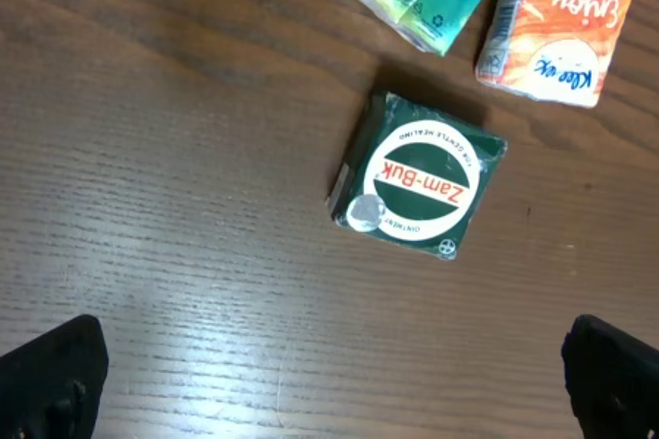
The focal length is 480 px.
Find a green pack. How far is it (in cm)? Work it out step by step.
Position in the image: (423, 159)
Edge pixels: (388, 239), (443, 113)
Span in pixels = √((443 - 388)² + (239 - 113)²) = 137 px
Actual span ≈ 6.0 cm
Depth = focal length · actual span / span in pixels = 480 · 6.0 / 137 = 21.0 cm
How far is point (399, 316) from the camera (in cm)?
25.5
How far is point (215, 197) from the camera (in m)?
0.217
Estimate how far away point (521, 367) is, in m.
0.284
